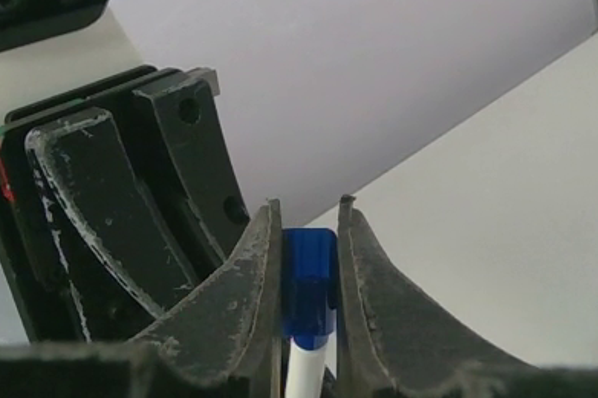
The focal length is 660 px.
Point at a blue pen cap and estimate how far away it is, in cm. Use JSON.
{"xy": [306, 241], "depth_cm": 13.1}
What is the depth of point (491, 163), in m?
0.714
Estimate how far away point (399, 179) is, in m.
0.756
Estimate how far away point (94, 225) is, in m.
0.170
